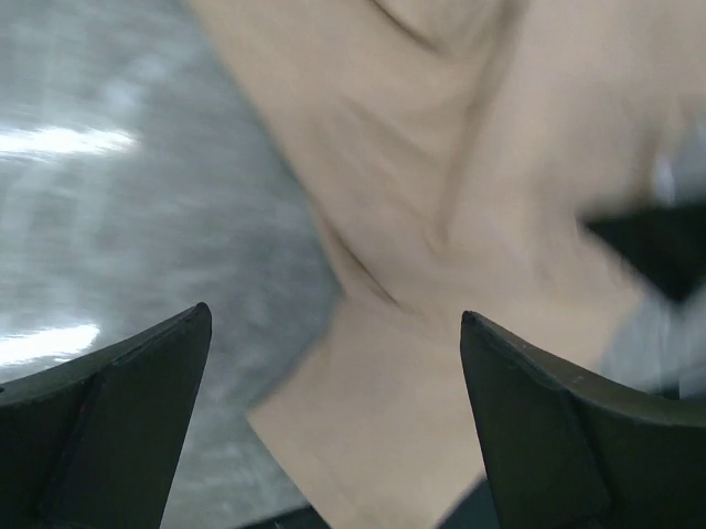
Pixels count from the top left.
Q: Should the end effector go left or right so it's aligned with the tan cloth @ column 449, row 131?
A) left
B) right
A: B
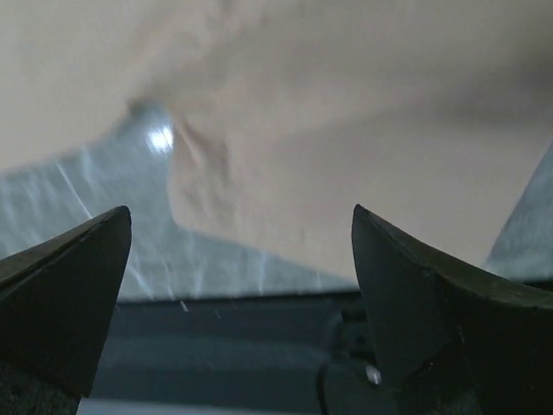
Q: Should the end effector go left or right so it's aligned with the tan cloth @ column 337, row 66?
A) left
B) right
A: B
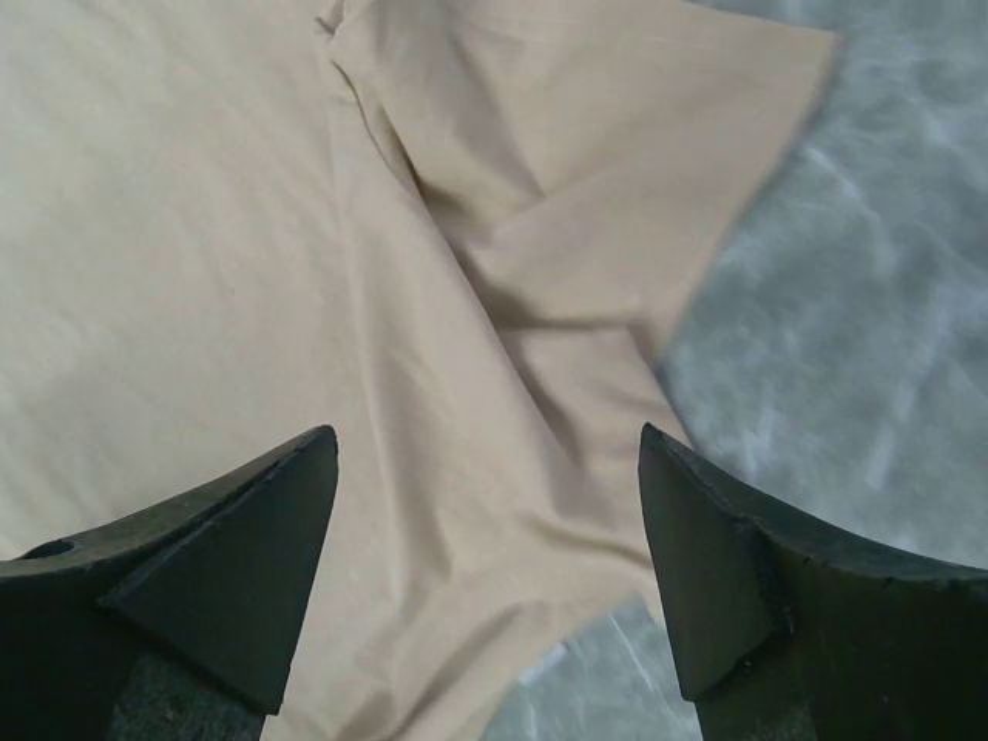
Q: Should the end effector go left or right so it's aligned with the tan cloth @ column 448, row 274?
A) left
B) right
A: A
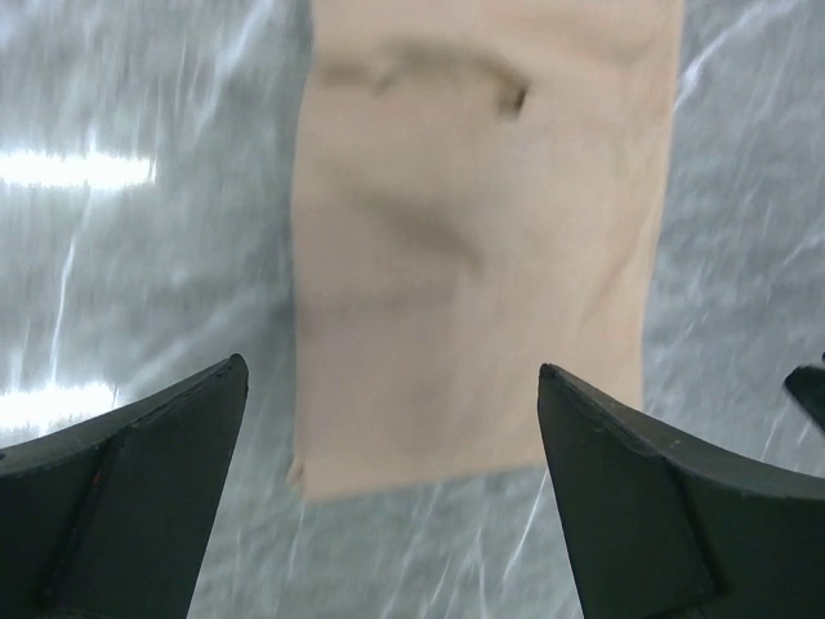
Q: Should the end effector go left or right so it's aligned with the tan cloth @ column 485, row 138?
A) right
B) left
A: A
